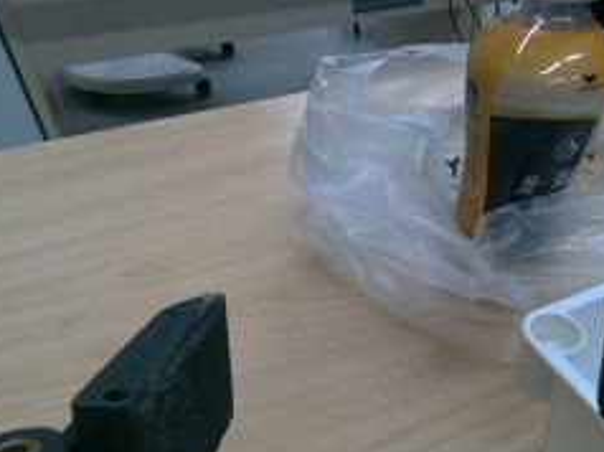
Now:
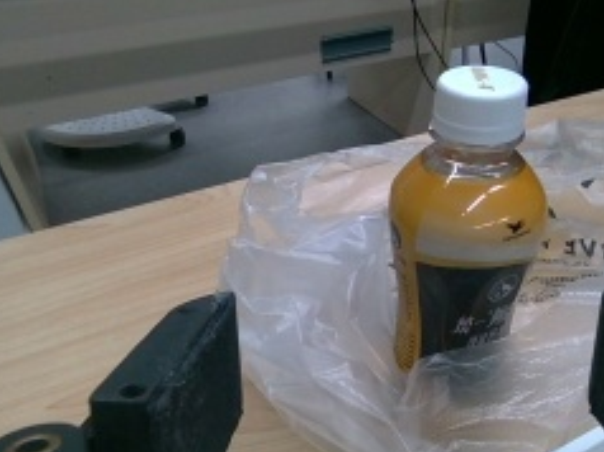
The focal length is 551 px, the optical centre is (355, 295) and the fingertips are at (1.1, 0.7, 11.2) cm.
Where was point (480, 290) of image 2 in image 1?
[549, 147]
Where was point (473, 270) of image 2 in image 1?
[547, 121]
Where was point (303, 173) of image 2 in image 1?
[368, 67]
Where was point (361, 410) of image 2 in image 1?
[439, 238]
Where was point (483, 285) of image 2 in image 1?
[552, 142]
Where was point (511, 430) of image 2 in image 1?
[578, 258]
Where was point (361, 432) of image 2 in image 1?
[438, 258]
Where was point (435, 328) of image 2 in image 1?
[501, 187]
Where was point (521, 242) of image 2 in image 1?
[594, 95]
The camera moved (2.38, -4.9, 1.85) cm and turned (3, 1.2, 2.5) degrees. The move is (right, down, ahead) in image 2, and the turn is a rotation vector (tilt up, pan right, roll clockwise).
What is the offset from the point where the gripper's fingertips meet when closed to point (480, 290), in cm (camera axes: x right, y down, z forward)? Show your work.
In image 1: (549, 147)
Lens distortion: small
Corrected for the turn = (549, 147) rotated by (-3, -1.2, -2.5) degrees = (528, 171)
Disparity in y = 171 - 290 = -119 px
Pixels from centre = 171 - 295 = -124 px
Depth = (focal length · move down - pixels from centre · move ahead) / disparity = (551 · (-4.9) - (-124) · 1.85) / (-119) = (-2699.9 - (-229.4)) / (-119) = -2470.5 / (-119) = 20.8 cm
Right of the camera = (x - centre x) · depth / focal length = (480 - 355) · 20.8 / 551 = 4.7 cm
Down from the camera = (y - centre y) · depth / focal length = (290 - 295) · 20.8 / 551 = -0.2 cm
From the fingertips = (right, down, depth) - fingertips = (4.7, -0.2, 20.8) - (1.1, 0.7, 11.2) = (3.6, -0.9, 9.6) cm
Between the fingers? no
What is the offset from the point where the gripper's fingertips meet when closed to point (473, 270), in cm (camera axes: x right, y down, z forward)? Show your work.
In image 1: (547, 121)
Lens distortion: small
Corrected for the turn = (547, 121) rotated by (-3, -1.2, -2.5) degrees = (524, 146)
Disparity in y = 146 - 270 = -124 px
Pixels from centre = 146 - 295 = -149 px
Depth = (focal length · move down - pixels from centre · move ahead) / disparity = (551 · (-4.9) - (-149) · 1.85) / (-124) = (-2699.9 - (-275.65)) / (-124) = -2424.25 / (-124) = 19.6 cm
Right of the camera = (x - centre x) · depth / focal length = (473 - 355) · 19.6 / 551 = 4.2 cm
Down from the camera = (y - centre y) · depth / focal length = (270 - 295) · 19.6 / 551 = -0.9 cm
From the fingertips = (right, down, depth) - fingertips = (4.2, -0.9, 19.6) - (1.1, 0.7, 11.2) = (3.1, -1.6, 8.4) cm
Between the fingers? no
